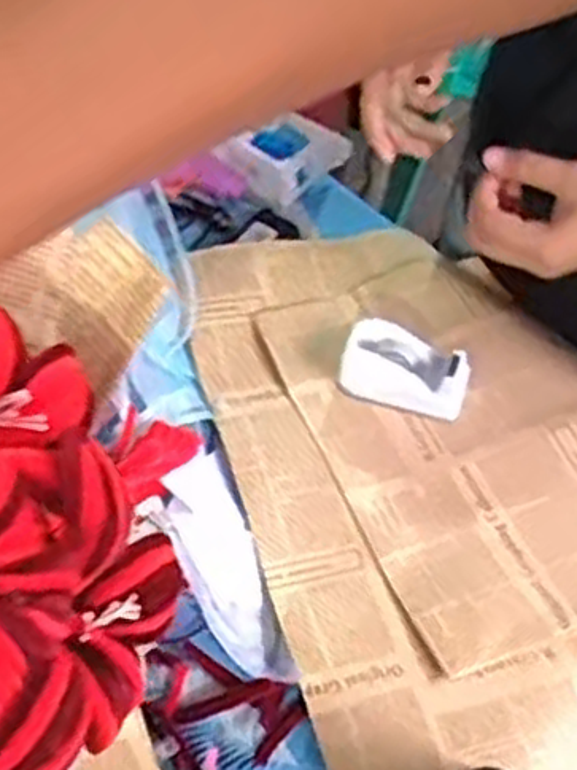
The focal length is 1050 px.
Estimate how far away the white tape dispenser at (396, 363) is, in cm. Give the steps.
Opposite edges: (343, 350), (467, 386)
Real size ≈ 10.8 cm
Size in pixels = √((467 − 343)² + (386 − 350)²) = 129 px
Depth = focal length × real size ÷ size in pixels = 1050 × 10.8 ÷ 129 = 87.9 cm
